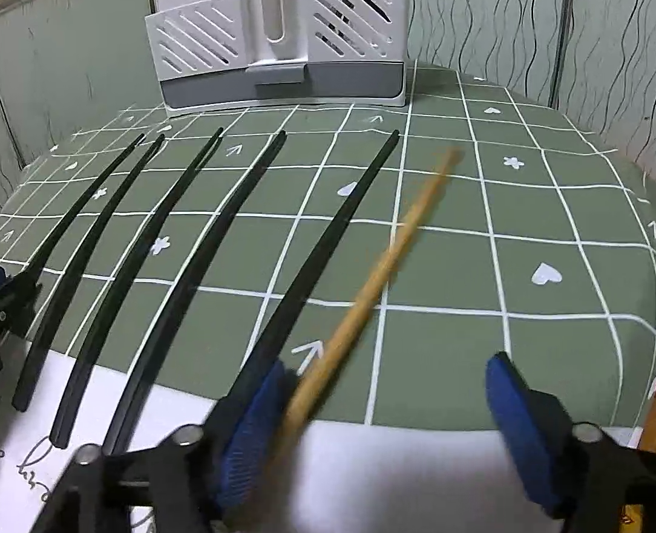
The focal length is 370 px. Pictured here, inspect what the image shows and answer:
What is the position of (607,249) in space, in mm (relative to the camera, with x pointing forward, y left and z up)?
(150, -141, 9)

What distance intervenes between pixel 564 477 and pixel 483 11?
2.070 feet

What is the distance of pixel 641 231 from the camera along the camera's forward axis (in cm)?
15.4

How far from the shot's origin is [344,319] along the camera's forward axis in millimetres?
143

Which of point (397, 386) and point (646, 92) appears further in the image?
point (646, 92)

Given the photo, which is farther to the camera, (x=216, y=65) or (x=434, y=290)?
(x=216, y=65)

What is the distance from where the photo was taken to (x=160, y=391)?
0.416ft

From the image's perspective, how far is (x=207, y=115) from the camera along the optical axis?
1.044ft

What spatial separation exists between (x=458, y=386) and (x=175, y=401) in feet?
0.335

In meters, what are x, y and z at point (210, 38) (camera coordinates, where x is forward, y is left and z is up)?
(0.273, 0.111, 0.199)

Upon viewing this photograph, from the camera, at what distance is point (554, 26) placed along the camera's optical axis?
16.11 inches

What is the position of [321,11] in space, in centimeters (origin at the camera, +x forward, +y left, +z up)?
(24.6, 1.3, 20.1)

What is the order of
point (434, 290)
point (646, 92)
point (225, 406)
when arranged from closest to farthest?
point (225, 406) → point (434, 290) → point (646, 92)

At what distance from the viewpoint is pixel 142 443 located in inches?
4.40

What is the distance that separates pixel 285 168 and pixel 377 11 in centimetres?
15.0

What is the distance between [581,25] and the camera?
0.375 m

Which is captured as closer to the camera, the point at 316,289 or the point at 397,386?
the point at 397,386

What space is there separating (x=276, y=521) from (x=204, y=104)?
13.57 inches

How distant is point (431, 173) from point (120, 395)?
0.198 m

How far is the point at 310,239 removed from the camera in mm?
177

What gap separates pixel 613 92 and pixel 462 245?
53.0 centimetres

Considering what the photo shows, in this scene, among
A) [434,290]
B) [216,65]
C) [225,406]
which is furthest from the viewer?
[216,65]

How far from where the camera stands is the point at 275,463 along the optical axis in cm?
10.5
